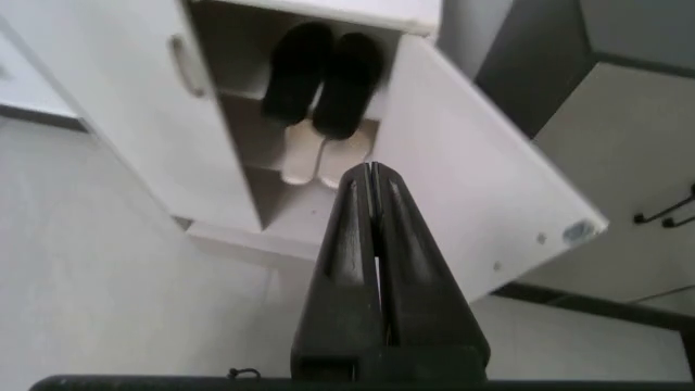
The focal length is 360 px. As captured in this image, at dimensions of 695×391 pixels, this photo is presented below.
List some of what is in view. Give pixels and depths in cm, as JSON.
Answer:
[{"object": "open door", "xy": [477, 186], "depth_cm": 40.8}]

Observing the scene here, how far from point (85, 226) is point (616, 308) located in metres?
1.728

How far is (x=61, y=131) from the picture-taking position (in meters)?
1.311

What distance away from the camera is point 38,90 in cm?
116.3

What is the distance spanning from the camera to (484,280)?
0.478 meters

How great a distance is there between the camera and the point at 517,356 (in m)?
1.074

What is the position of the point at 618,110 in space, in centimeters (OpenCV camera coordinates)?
(33.9, -10.5, 44.1)

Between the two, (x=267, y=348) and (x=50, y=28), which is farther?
(x=267, y=348)

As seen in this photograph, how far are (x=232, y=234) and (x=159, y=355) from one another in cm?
40.3

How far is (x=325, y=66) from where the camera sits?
0.655 m

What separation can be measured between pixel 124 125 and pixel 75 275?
2.406 ft

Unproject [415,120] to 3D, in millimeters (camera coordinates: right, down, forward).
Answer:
(89, -96, 459)

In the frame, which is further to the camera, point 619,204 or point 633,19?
point 619,204

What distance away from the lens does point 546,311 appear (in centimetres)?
114.4

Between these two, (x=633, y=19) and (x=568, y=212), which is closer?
(x=568, y=212)

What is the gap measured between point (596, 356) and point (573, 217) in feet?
3.547

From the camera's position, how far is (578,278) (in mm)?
909

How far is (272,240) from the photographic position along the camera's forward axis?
1.154 m
